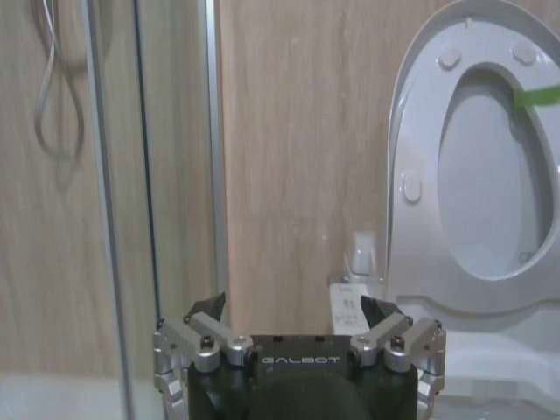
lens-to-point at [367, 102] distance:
33.0in
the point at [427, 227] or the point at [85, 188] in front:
The point at [427, 227]
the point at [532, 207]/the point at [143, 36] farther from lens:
The point at [532, 207]
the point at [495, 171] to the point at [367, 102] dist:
14.6in
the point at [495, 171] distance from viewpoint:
22.5in
